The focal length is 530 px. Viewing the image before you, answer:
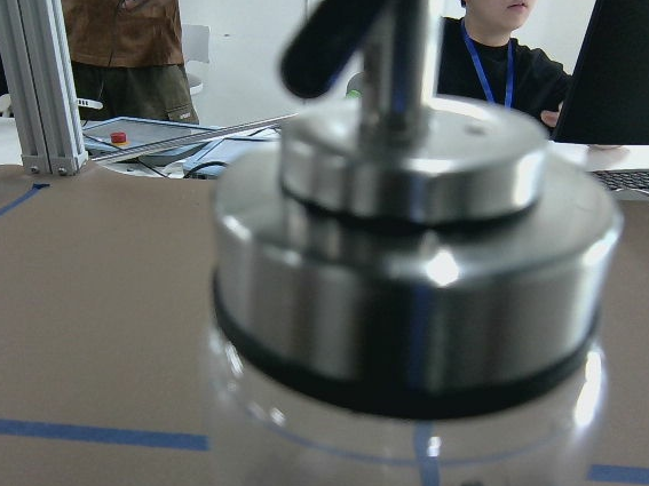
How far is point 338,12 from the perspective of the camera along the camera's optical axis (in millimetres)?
213

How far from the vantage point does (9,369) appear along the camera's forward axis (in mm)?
314

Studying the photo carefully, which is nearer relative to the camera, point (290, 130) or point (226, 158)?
point (290, 130)

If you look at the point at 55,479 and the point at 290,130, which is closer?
the point at 55,479

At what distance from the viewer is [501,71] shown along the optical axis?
4.197ft

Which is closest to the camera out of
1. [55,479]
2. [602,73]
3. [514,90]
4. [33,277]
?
[55,479]

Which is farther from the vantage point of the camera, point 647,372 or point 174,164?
point 174,164

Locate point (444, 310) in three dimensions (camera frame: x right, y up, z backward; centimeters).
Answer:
(6.3, -3.6, -27.9)

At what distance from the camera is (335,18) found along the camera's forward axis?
213mm

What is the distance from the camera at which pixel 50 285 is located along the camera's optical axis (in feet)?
1.321

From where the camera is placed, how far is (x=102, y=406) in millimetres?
289

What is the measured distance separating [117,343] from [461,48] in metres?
1.163

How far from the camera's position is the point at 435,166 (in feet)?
1.090

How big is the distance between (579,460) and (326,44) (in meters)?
0.235

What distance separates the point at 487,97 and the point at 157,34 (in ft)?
3.110

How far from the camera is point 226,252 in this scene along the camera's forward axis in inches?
12.67

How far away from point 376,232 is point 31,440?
0.213 metres

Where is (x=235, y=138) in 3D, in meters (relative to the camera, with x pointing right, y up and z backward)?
(-0.183, 0.213, -1.086)

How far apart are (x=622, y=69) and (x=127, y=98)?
1.313 m

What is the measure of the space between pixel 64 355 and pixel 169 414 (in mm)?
92

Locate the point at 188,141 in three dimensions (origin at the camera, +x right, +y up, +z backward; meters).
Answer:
(-0.259, 0.194, -1.007)

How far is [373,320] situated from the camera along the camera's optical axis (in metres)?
0.270

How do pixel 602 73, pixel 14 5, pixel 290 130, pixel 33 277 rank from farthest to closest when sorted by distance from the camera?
pixel 602 73 → pixel 14 5 → pixel 33 277 → pixel 290 130
